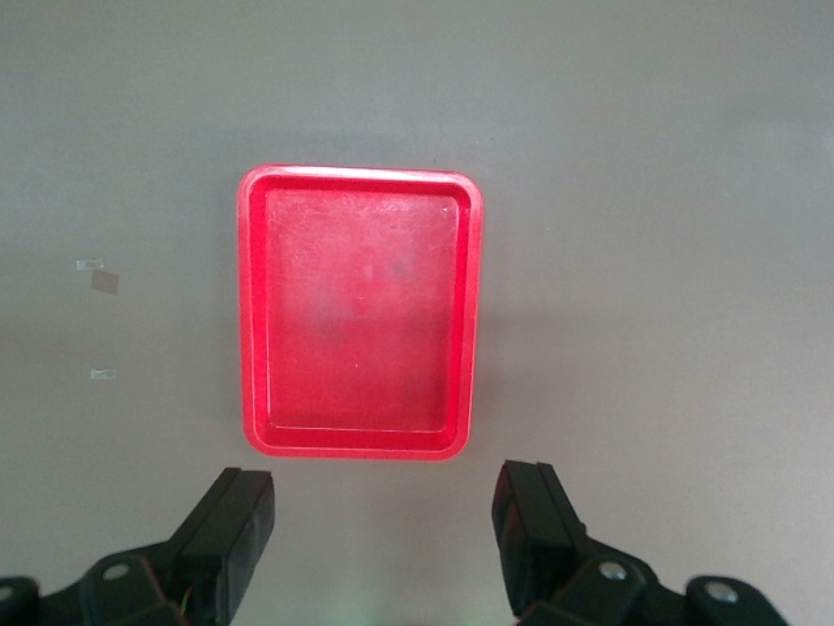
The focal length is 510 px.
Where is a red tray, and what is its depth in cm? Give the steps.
Location: (360, 260)
Opposite edges: (353, 456), (361, 169)
Apparent span = sqrt((361 - 353)^2 + (456 - 169)^2) = 287 px
Actual span: about 32.6 cm
Distance from the camera = focal length * actual span / apparent span = 510 * 32.6 / 287 = 57.9 cm
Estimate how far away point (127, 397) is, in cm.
60.4
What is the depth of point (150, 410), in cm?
60.8
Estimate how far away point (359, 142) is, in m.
0.56
